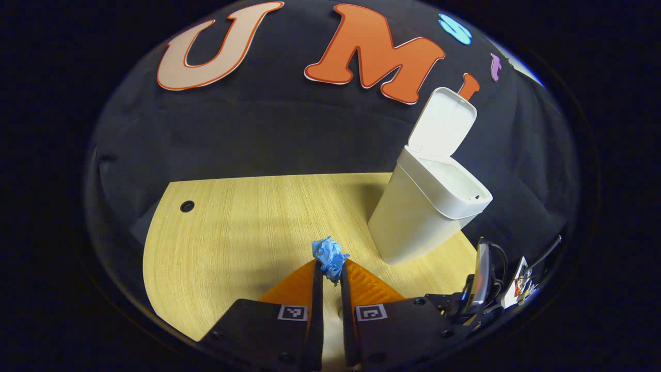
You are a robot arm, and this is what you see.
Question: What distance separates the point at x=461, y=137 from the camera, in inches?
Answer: Around 13.6 in.

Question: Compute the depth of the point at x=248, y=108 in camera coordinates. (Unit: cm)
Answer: Around 29.7 cm.

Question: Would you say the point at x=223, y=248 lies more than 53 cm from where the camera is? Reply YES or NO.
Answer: NO.

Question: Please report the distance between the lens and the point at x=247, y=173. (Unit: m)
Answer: Around 0.442 m.

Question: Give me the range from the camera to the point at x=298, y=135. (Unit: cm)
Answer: Around 39.9 cm.

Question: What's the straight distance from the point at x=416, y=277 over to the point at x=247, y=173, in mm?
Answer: Around 570 mm.

